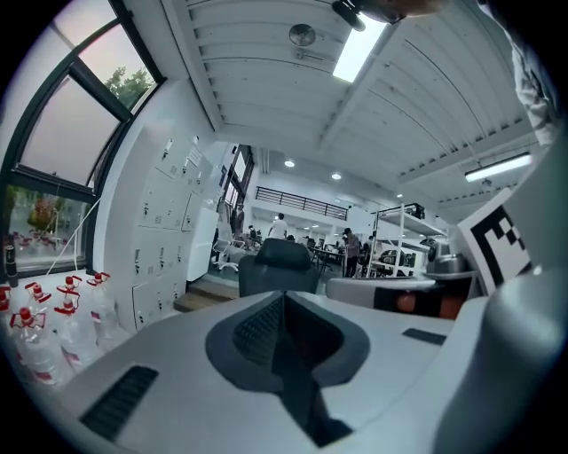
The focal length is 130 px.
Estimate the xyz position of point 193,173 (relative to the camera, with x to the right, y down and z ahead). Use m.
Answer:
(-0.953, -0.572, 1.231)

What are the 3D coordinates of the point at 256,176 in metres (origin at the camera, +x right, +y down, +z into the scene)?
(-0.936, -1.799, 4.634)

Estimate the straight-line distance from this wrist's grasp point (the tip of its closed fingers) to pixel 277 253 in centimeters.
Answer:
70.3

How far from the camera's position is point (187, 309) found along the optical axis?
1194 millimetres

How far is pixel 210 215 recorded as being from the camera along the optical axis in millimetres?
1819

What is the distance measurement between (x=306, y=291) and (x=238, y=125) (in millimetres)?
2734

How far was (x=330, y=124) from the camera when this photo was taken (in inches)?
63.77

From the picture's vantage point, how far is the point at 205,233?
1.748 meters

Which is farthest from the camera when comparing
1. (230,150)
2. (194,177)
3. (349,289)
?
(230,150)

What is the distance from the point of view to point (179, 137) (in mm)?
859

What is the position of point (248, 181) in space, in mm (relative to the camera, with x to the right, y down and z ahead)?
(-1246, -1625, 4591)

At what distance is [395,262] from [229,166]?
3.988 metres

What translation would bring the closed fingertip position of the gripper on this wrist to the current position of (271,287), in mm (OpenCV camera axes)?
(-77, 310, 640)

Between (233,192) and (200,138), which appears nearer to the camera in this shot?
(200,138)

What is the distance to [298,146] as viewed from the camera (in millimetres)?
2134

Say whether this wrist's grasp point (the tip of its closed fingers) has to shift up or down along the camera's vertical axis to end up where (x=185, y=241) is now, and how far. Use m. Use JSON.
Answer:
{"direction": "down", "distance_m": 0.121}

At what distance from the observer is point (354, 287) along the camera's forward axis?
103 millimetres

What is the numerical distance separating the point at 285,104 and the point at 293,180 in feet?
10.662

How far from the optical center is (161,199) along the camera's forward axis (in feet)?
2.902

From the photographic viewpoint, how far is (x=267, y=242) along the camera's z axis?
0.803 metres

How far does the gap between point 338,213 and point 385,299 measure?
513.1cm

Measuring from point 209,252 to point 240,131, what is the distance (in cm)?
214.4

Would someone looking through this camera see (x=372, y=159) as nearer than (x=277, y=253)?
No

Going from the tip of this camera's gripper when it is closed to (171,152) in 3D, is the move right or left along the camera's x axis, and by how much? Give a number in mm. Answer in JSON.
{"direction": "left", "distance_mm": 929}

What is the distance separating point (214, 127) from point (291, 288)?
2678 millimetres

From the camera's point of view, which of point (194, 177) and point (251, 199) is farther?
point (251, 199)

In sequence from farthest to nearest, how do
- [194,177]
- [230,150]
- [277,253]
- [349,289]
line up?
[230,150], [194,177], [277,253], [349,289]
